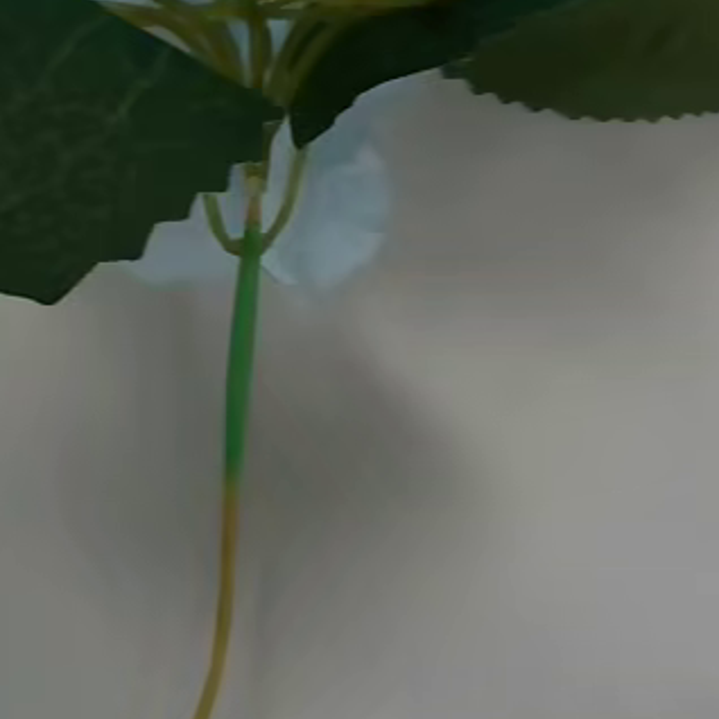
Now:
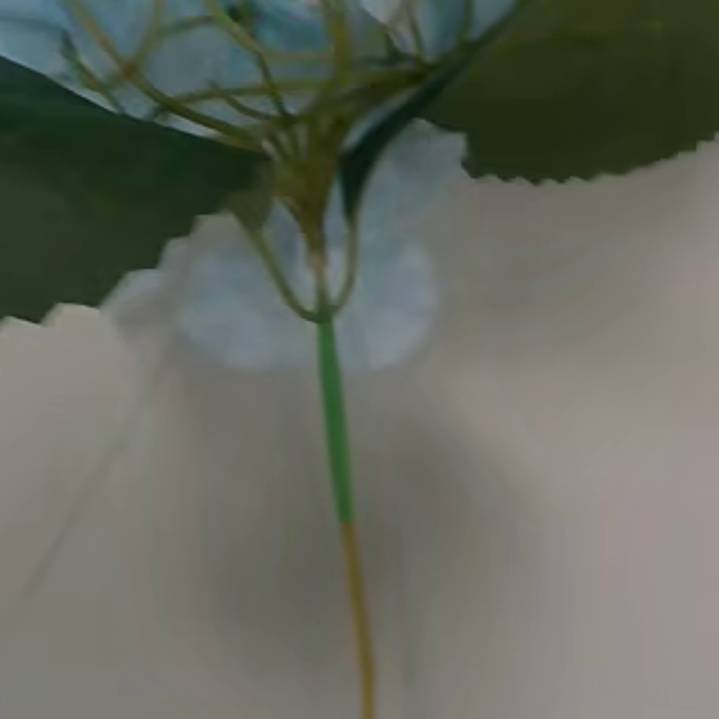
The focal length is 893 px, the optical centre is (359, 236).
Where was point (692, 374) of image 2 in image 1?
[567, 300]
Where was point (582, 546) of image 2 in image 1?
[433, 465]
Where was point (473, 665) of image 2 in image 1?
[309, 578]
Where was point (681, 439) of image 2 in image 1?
[547, 366]
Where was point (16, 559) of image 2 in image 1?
out of view
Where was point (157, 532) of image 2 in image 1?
out of view
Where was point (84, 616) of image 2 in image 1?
out of view
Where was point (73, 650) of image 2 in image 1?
out of view
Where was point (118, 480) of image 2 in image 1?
out of view
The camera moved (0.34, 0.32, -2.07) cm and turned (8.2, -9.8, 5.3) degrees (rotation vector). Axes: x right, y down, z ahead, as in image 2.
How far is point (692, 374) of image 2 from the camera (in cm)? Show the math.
In image 1: (567, 300)
Lens distortion: small
With the camera's turn undone = (567, 300) rotated by (-8.2, 9.8, -5.3) degrees = (754, 410)
Disparity in x = 754 - 692 = 62 px
Pixels from centre = 754 - 359 = 395 px
Depth = (focal length × move right - pixels from centre × move ahead) / disparity = (893 × 0.34 - 395 × (-2.07)) / 62 = (303.62 - (-817.65)) / 62 = 1121.27 / 62 = 18.1 cm
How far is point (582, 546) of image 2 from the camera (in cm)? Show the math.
In image 1: (433, 465)
Lens distortion: small
With the camera's turn undone = (433, 465) rotated by (-8.2, 9.8, -5.3) degrees = (628, 602)
Disparity in y = 602 - 546 = 56 px
Pixels from centre = 602 - 236 = 366 px
Depth = (focal length × move down - pixels from centre × move ahead) / disparity = (893 × 0.32 - 366 × (-2.07)) / 56 = (285.76 - (-757.62)) / 56 = 1043.38 / 56 = 18.6 cm
